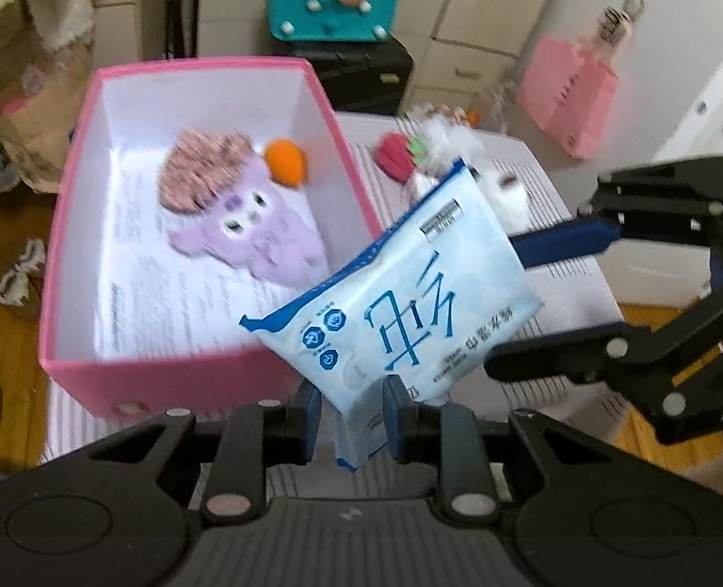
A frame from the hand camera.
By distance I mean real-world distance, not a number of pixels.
- distance from the spot at pixel <536, 279> to the spot at pixel <643, 303>: 55.5 inches
- the spot at pixel <235, 155> depth value: 14.1 inches
- depth at the spot at pixel <175, 369>: 7.4 inches
- Euclidean distance the spot at pixel <235, 155> to the spot at pixel <174, 78>: 3.9 inches
